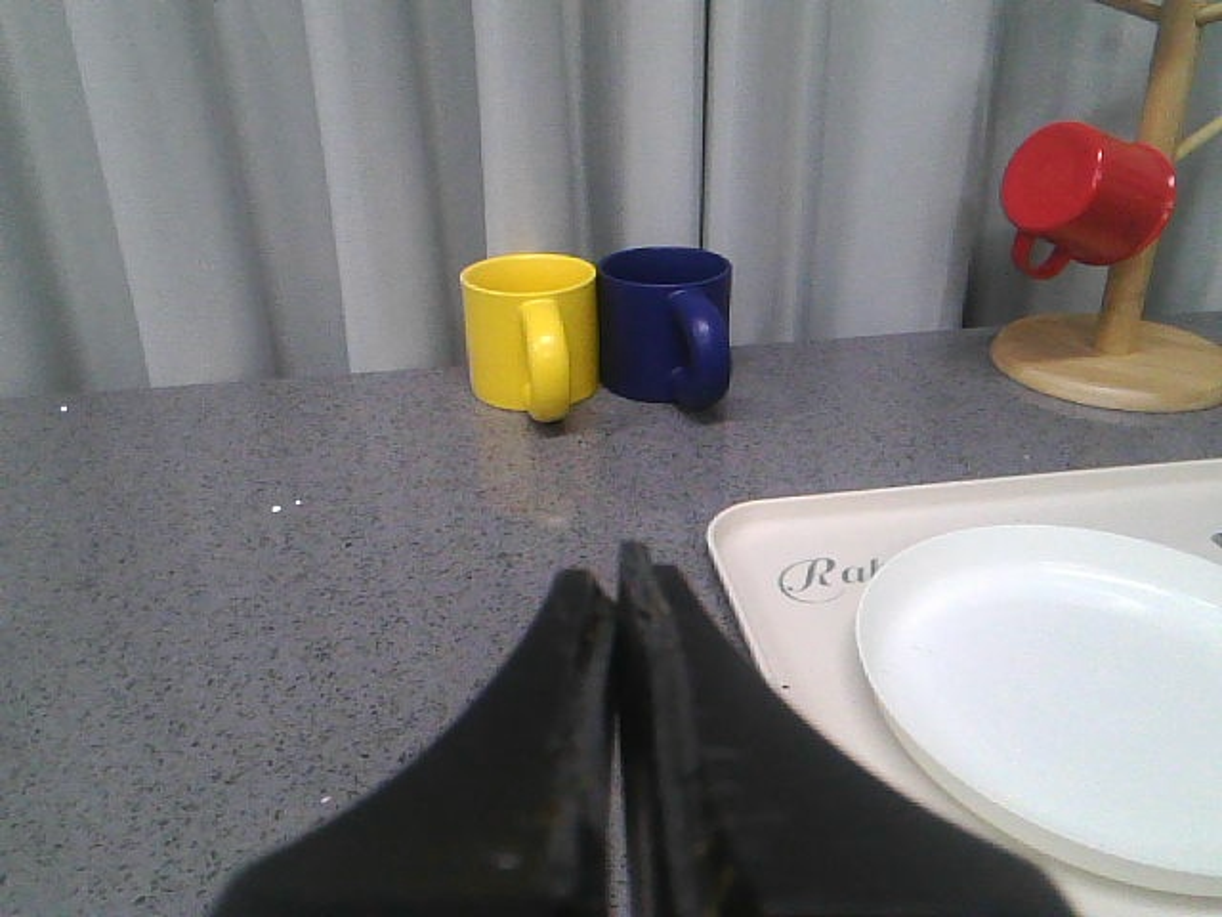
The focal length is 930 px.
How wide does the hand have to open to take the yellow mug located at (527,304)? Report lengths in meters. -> I'd estimate 0.084 meters.
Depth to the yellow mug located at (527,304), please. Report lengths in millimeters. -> 566 millimeters or so.
